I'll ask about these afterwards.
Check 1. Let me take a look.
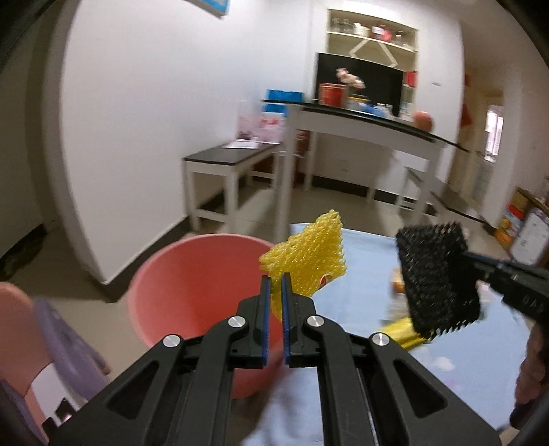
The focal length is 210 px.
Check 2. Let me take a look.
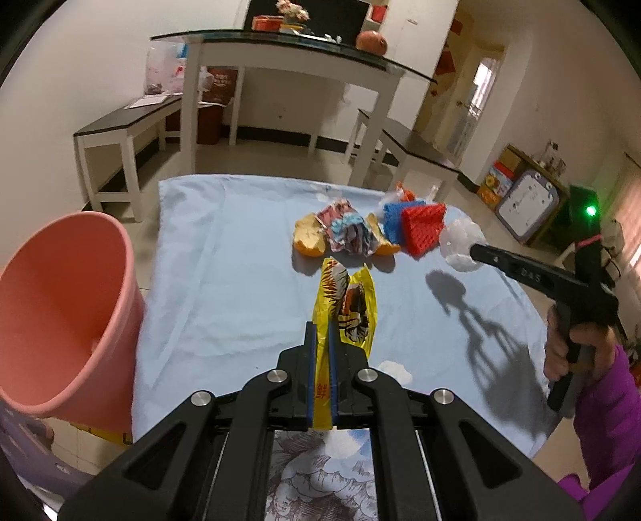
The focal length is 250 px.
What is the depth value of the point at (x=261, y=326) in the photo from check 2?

19.7 cm

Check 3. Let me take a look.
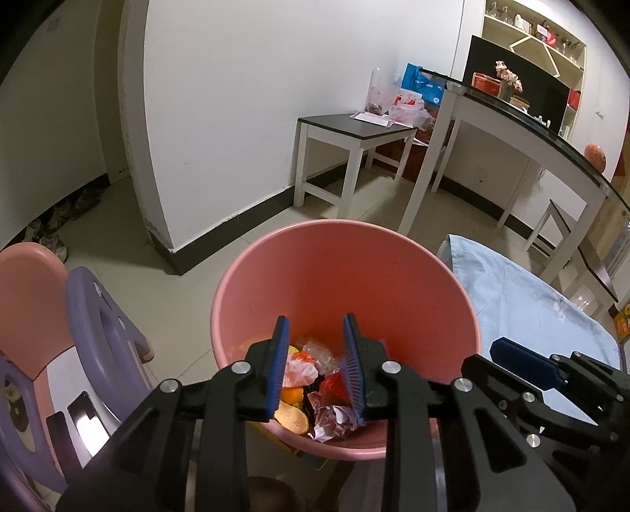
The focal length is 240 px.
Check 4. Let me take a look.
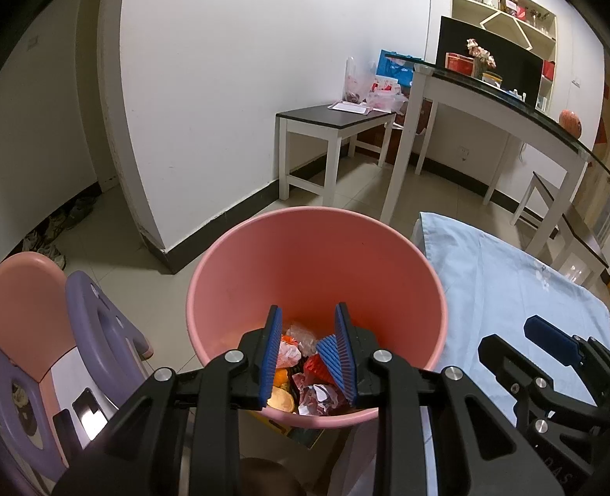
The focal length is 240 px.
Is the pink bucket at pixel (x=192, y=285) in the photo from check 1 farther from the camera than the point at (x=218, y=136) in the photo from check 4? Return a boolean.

false

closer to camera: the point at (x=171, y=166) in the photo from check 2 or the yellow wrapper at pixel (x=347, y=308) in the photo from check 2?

the yellow wrapper at pixel (x=347, y=308) in the photo from check 2

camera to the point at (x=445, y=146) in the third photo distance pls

141.5 cm

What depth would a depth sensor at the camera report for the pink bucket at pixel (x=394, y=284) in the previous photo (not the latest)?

26.9 cm

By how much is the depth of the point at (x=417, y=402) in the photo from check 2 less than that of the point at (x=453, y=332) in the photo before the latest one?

12.9 cm

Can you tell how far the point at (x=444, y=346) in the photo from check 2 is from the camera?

22.4 cm

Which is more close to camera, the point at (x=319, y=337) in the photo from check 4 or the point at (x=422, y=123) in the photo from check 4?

the point at (x=319, y=337) in the photo from check 4

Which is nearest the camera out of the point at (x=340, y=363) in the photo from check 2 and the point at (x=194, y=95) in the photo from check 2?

the point at (x=340, y=363) in the photo from check 2

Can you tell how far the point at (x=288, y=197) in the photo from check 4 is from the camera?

124.5 cm

